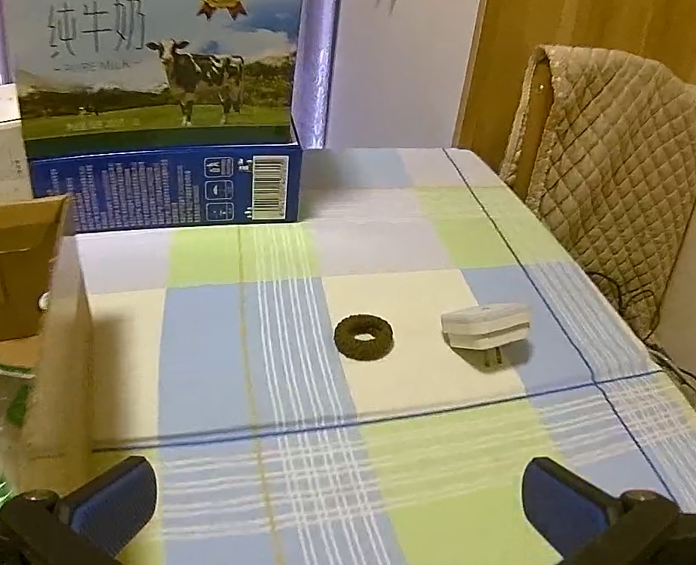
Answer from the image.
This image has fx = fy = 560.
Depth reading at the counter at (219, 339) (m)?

0.46 m

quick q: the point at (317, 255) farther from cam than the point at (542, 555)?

yes

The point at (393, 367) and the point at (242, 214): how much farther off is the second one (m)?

0.13 m

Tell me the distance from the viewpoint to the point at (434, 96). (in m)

0.89 m

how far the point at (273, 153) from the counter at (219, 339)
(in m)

0.20 m

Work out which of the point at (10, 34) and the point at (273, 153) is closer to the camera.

the point at (10, 34)

